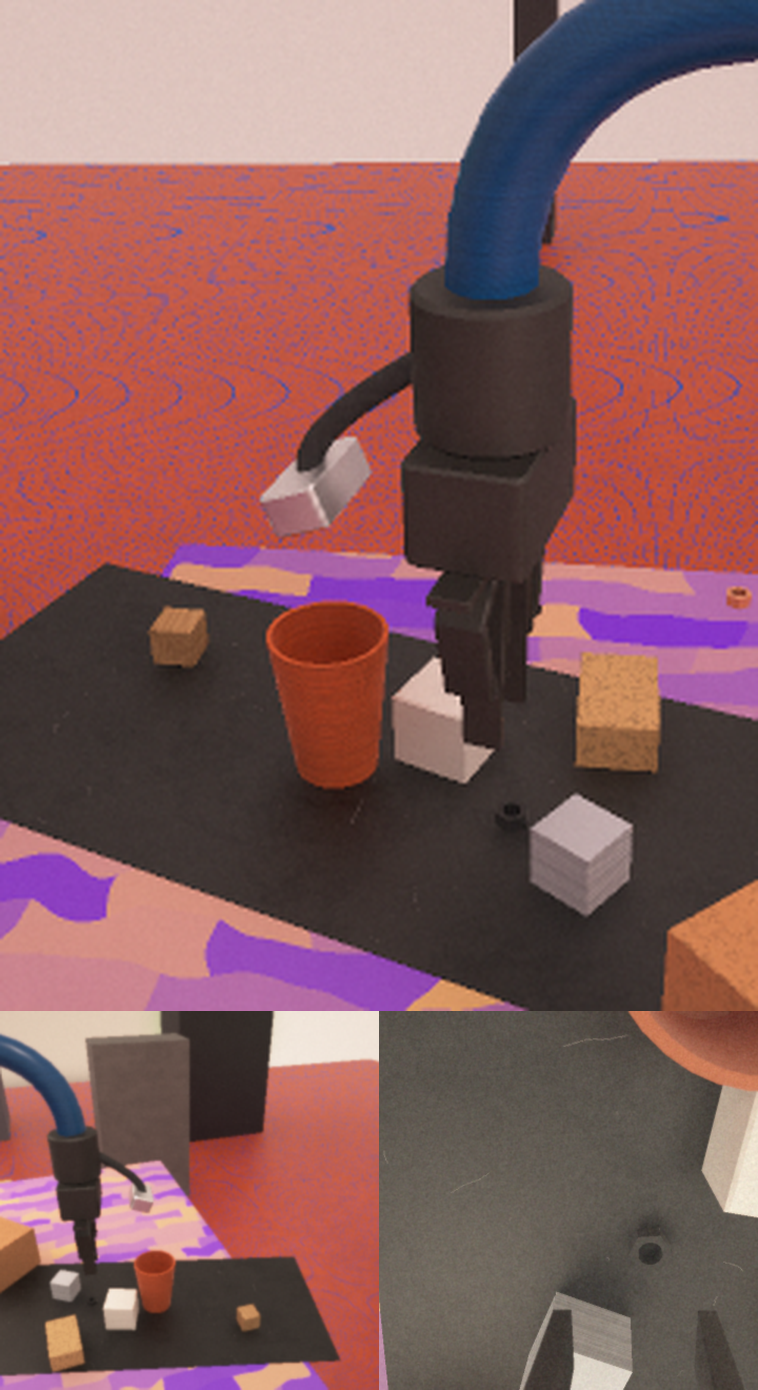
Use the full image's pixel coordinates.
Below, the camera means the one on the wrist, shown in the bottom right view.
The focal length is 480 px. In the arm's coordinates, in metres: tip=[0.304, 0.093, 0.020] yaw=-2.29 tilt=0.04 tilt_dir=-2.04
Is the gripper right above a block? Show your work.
Block: at (593, 1344)
Spot straight below the gripper: (629, 1232)
Gap right in the image ~ -0.014 m
Gap up in the image ~ -0.037 m
Image right, in the arm's axes = (cos(yaw), sin(yaw)) = (cos(-2.29), sin(-2.29)) = (-0.659, -0.752)
Image up, in the arm's axes = (-sin(yaw), cos(yaw)) = (0.752, -0.659)
Move = gap right * image right + gap up * image up = -0.014 * (-0.659, -0.752) + (-0.037) * (0.752, -0.659) = (-0.019, 0.035) m
Target = tip + move = (0.304, 0.093) + (-0.019, 0.035) = (0.285, 0.128) m
Distance to move = sqrt((-0.019)**2 + 0.035**2) = 0.040 m
Lined up (within 0.02 m)? 0.040 >= 0.02, so no
